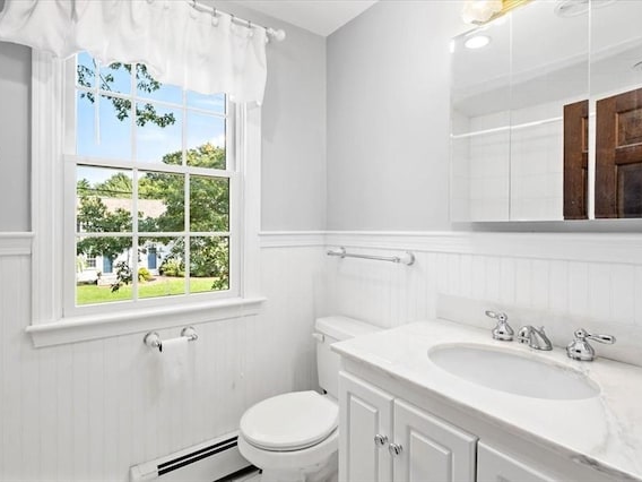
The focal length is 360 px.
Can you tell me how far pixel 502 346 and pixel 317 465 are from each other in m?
0.85

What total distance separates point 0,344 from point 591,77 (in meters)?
2.20

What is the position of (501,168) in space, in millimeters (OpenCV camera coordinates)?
(667, -270, 1330)

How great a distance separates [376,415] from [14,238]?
1.43m

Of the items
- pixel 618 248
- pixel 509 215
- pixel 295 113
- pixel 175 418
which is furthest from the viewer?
pixel 295 113

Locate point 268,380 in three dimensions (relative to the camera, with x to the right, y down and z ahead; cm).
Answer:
(-29, 78, 199)

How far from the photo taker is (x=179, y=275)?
1.77 metres

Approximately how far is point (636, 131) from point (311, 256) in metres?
1.55

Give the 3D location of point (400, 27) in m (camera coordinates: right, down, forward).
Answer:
(0.39, -1.03, 1.74)

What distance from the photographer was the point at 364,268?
1.97 meters

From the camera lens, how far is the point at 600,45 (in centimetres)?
108

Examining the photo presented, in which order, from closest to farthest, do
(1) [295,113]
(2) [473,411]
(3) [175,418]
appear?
(2) [473,411], (3) [175,418], (1) [295,113]

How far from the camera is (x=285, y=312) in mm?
2059

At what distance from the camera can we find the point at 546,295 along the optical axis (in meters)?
1.24

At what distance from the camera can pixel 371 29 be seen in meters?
1.91

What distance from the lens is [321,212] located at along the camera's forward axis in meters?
2.22

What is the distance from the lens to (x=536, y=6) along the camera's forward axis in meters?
1.22

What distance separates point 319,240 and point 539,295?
124 cm

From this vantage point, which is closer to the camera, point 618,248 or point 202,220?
point 618,248

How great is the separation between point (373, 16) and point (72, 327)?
204cm

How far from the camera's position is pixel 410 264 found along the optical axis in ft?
5.56

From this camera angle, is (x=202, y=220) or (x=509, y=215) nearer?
(x=509, y=215)

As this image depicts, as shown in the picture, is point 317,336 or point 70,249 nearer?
point 70,249
